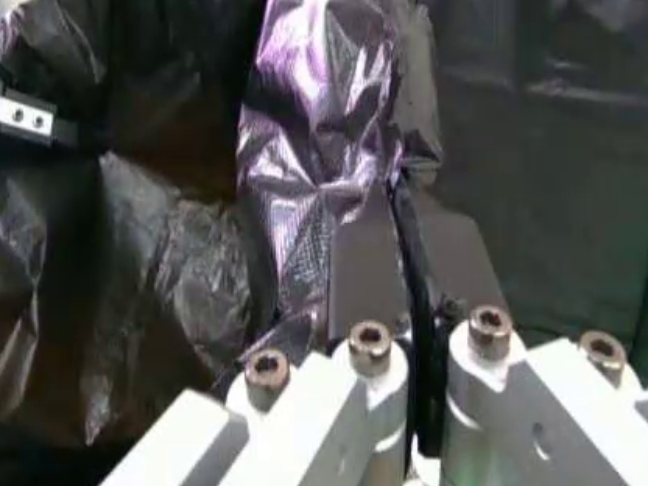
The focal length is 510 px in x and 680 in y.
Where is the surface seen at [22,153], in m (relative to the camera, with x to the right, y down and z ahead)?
(-0.159, -0.036, 0.268)

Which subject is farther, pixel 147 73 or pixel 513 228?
pixel 513 228

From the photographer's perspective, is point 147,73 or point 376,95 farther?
point 147,73

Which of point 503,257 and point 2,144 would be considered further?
point 503,257

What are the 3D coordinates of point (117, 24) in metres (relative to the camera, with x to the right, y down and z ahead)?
(-0.106, -0.085, 0.258)

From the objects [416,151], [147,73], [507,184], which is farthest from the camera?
[507,184]

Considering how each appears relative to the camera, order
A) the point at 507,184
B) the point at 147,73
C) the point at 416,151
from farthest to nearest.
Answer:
the point at 507,184, the point at 147,73, the point at 416,151

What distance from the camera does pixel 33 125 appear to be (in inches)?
10.27

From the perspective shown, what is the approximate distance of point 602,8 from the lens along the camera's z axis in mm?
301

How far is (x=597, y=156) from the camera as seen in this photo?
1.032 feet

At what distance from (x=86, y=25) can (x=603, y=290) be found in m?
0.33

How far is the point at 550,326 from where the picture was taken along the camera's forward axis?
13.64 inches

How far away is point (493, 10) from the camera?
0.34 metres

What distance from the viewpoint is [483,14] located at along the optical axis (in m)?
0.34

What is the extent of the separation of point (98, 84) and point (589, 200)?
29.8 centimetres

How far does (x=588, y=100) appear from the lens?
1.028 feet

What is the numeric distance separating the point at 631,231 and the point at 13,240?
0.35 metres

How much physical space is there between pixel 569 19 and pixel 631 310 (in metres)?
0.14

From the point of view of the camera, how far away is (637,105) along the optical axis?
29.7 cm

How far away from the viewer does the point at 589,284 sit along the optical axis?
32.8cm

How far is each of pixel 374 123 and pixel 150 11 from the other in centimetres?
15.8

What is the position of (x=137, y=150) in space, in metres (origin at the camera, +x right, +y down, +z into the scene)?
(-0.097, -0.037, 0.266)

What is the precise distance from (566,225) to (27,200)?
0.32 m
